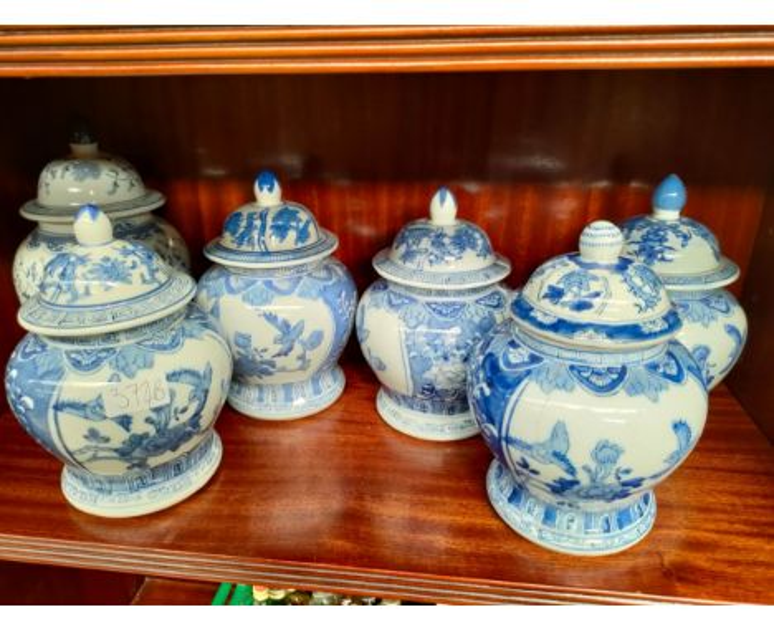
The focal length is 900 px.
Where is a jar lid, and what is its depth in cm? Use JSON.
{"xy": [103, 285], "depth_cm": 67.7}
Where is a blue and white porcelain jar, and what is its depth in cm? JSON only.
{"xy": [584, 401], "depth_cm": 63.7}
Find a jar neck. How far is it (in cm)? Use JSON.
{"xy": [587, 353], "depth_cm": 64.6}
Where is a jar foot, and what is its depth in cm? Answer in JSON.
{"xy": [568, 520], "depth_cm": 70.0}
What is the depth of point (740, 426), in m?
0.844
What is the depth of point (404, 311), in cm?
79.3
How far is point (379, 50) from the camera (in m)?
0.588
